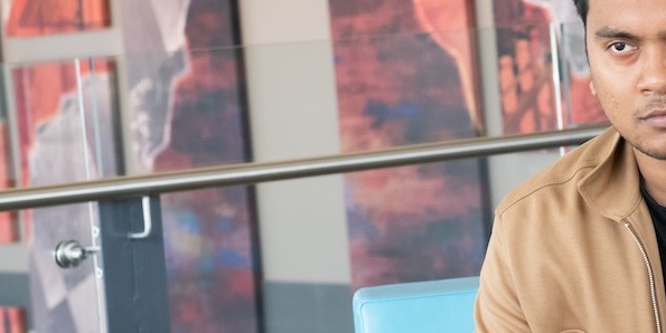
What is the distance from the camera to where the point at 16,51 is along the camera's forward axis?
27.6 ft

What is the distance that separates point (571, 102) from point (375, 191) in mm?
530

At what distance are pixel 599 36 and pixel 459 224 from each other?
6.10 feet

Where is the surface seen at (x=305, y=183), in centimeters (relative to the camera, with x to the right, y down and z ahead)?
(-7, 4, 365)

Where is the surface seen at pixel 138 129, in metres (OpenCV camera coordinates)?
(-0.39, -0.07, 3.03)

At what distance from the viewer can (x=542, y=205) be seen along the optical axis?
1.80 meters

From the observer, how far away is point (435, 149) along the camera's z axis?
3.15 metres

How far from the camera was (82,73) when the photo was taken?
3.13 meters

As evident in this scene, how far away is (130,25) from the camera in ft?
25.2

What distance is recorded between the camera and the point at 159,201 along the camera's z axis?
113 inches

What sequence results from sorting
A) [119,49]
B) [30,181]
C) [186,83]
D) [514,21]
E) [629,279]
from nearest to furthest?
1. [629,279]
2. [30,181]
3. [186,83]
4. [514,21]
5. [119,49]

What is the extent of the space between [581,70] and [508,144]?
1.64 ft

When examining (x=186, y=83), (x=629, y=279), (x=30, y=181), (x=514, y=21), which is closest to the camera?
(x=629, y=279)

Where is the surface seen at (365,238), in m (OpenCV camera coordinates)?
(0.08, 0.18, 3.78)

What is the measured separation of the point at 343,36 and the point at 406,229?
10.7ft

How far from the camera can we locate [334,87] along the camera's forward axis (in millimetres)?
3563

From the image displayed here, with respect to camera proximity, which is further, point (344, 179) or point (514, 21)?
point (514, 21)

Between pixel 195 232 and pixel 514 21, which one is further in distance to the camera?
pixel 514 21

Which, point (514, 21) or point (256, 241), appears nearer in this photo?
point (256, 241)

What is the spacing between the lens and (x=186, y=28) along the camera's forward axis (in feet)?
24.3

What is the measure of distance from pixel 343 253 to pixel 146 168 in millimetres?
882

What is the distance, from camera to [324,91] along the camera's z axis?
3.55 metres

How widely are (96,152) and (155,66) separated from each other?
1.68 ft
